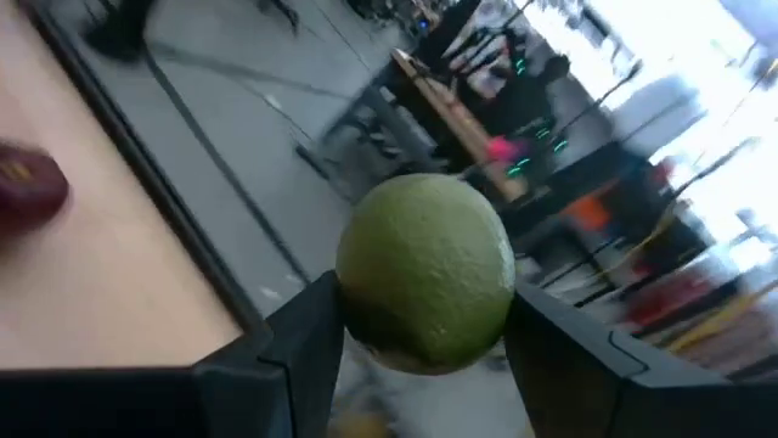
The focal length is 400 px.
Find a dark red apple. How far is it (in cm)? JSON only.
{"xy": [33, 183], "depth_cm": 26.8}
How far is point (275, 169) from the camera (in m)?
2.23
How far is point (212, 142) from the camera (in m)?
1.97
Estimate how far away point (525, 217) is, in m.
2.93
